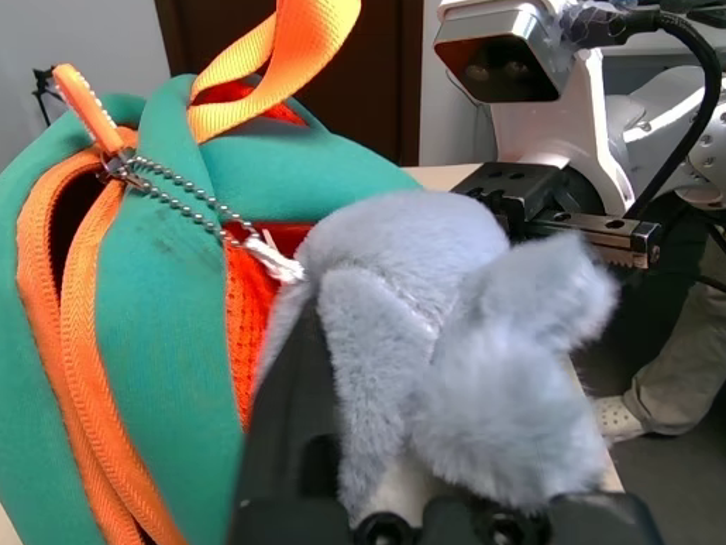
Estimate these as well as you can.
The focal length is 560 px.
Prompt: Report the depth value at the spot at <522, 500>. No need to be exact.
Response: 7 cm

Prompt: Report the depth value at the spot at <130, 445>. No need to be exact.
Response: 12 cm

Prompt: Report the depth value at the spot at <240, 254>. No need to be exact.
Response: 14 cm

